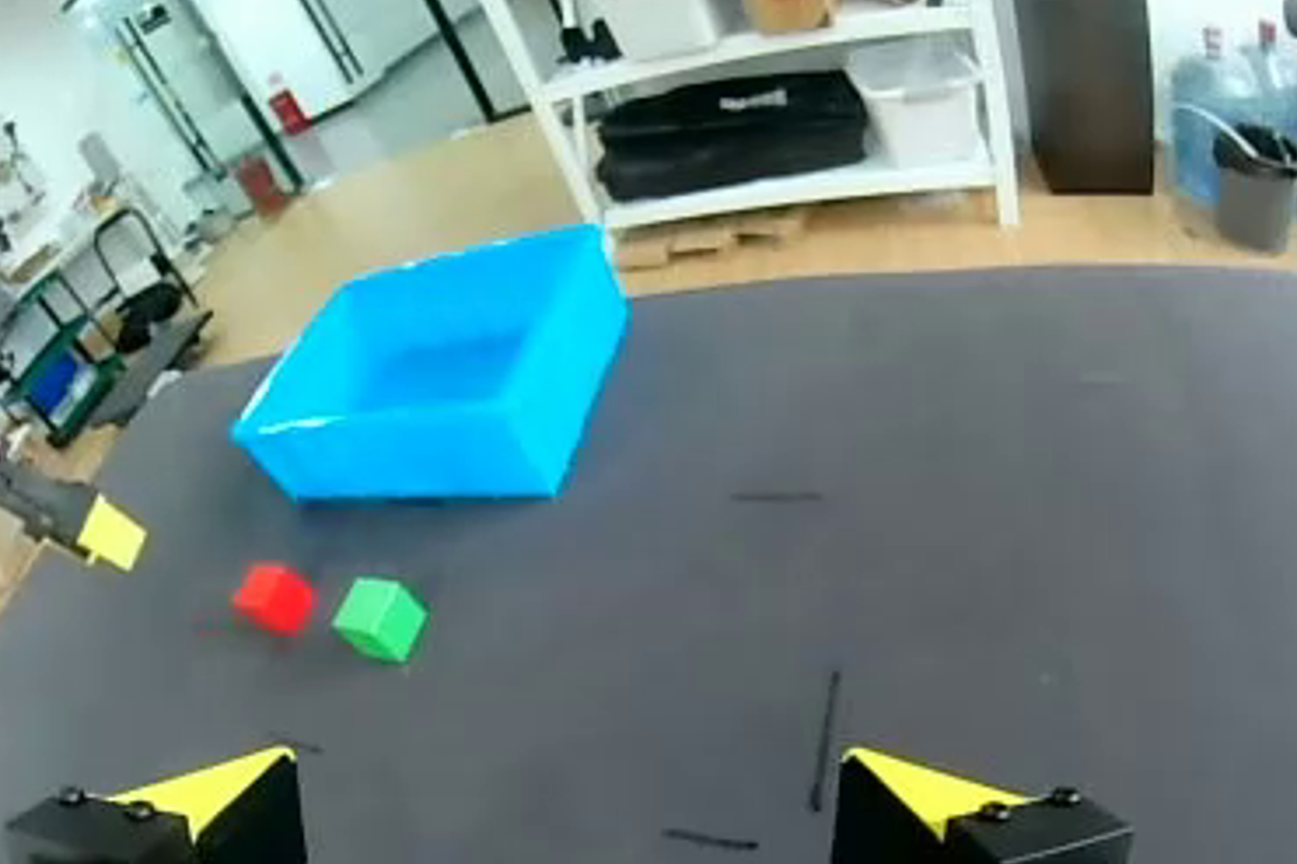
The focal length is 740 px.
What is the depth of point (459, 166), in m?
3.057
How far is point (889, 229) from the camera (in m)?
1.658
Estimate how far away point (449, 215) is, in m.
2.668
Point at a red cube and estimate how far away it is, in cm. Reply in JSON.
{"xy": [277, 599], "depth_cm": 40.1}
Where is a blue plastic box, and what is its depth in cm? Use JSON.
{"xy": [442, 376], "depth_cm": 52.8}
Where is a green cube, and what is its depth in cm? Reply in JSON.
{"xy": [375, 613], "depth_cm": 35.6}
